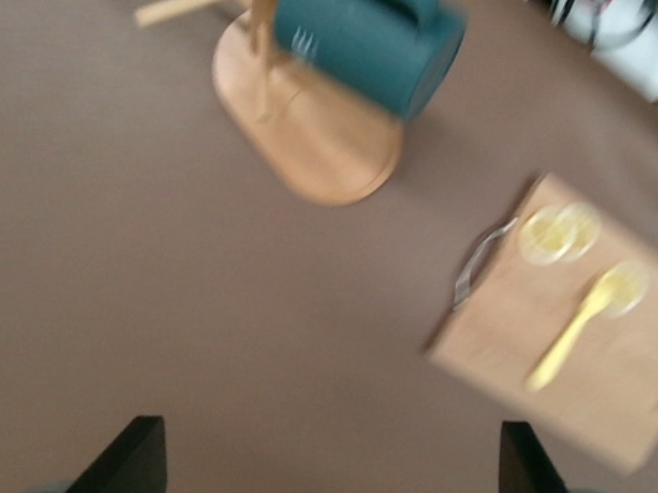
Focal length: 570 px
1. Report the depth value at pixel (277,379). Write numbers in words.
Sixty-two centimetres
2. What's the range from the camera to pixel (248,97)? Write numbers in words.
Fifty-seven centimetres
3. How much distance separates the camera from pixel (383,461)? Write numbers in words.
Sixty-five centimetres
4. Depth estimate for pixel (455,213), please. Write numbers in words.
Sixty-three centimetres
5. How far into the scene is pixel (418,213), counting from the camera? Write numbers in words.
Sixty-two centimetres
